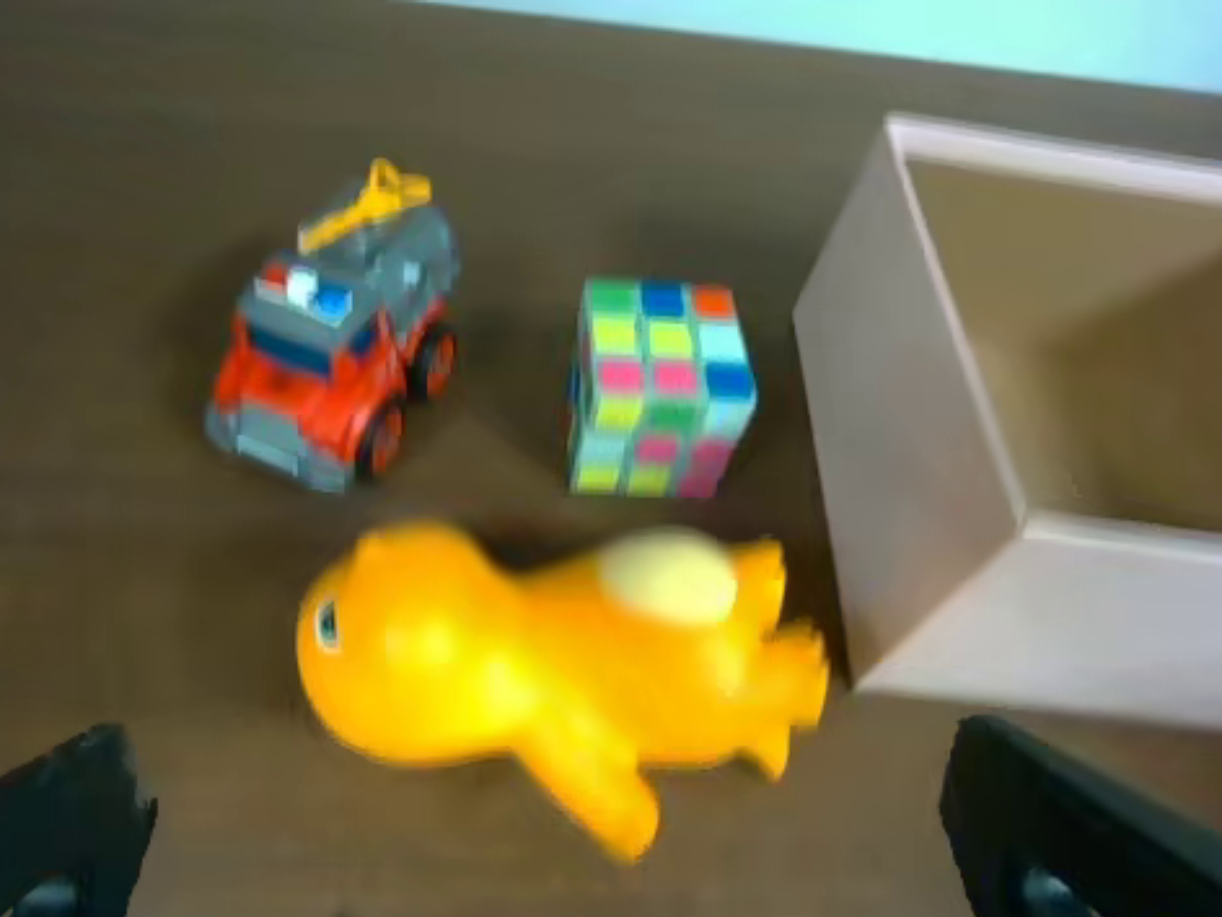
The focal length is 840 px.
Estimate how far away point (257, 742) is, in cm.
25.1
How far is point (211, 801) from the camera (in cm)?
24.0
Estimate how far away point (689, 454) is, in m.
0.306
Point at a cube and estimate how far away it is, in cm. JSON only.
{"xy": [664, 392], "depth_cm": 28.0}
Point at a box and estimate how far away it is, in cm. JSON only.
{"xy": [1088, 309], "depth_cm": 37.8}
